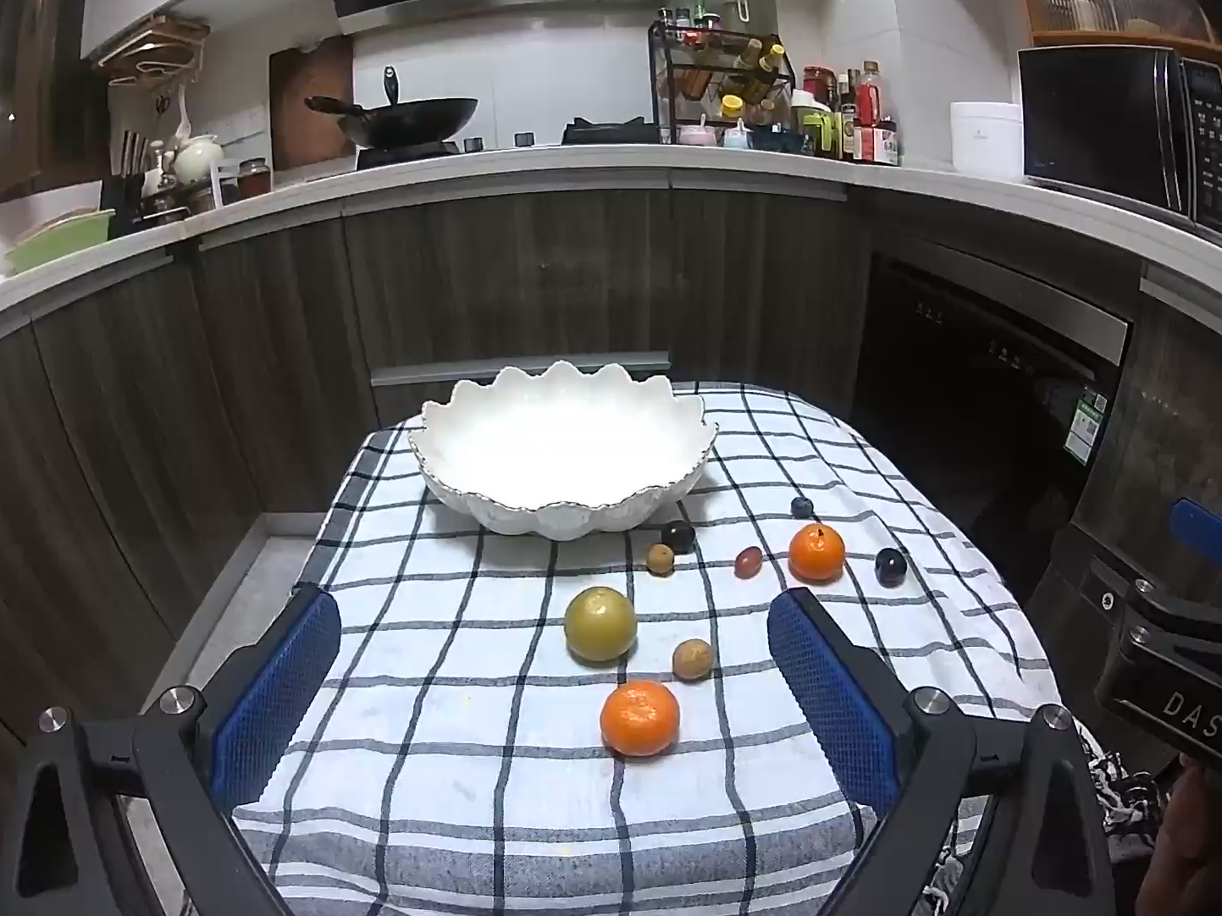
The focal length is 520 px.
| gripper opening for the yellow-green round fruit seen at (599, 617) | 4.5 cm |
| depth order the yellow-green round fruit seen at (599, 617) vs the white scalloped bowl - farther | The white scalloped bowl |
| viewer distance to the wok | 92.9 cm |
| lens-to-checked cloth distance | 22.5 cm |
